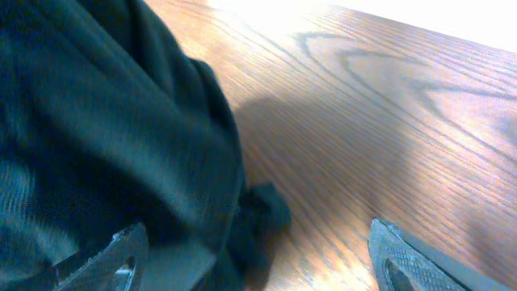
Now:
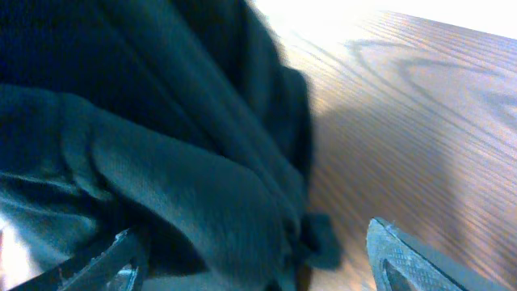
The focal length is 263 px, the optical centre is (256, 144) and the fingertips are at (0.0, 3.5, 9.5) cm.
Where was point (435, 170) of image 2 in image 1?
[367, 151]
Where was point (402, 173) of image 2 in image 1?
[339, 155]
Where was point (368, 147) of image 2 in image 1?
[309, 132]
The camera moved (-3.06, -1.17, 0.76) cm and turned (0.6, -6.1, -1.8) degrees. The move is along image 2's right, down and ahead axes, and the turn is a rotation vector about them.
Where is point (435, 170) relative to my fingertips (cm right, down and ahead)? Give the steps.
Match in image 1: (367, 151)
Lens distortion: small
Without the rotation = (367, 151) rotated by (-0.6, 6.1, 1.8) degrees = (401, 158)
Shift in x = 401 - 435 = -34 px
Pixels from centre = 401 - 256 = 145 px
Depth = (focal length * move right - pixels from centre * move ahead) / shift = (263 * (-3.06) - 145 * 0.76) / (-34) = (-804.78 - 110.2) / (-34) = -914.98 / (-34) = 26.9 cm
Right of the camera ≈ 18.5 cm
Down from the camera ≈ 2.7 cm
Offset = (right, down, depth) - fingertips = (18.5, 2.7, 26.9) - (0.0, 3.5, 9.5) = (18.5, -0.8, 17.4) cm
Between the fingers? no
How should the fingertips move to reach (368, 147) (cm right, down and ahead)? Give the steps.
Match in image 1: (309, 132)
Lens distortion: small
Without the rotation = (309, 132) rotated by (-0.6, 6.1, 1.8) degrees = (339, 137)
Shift in x = 339 - 368 = -29 px
Pixels from centre = 339 - 256 = 83 px
Depth = (focal length * move right - pixels from centre * move ahead) / shift = (263 * (-3.06) - 83 * 0.76) / (-29) = (-804.78 - 63.08) / (-29) = -867.86 / (-29) = 29.9 cm
Right of the camera ≈ 12.9 cm
Down from the camera ≈ 0.4 cm
Offset = (right, down, depth) - fingertips = (12.9, 0.4, 29.9) - (0.0, 3.5, 9.5) = (12.9, -3.1, 20.4) cm
Between the fingers? no
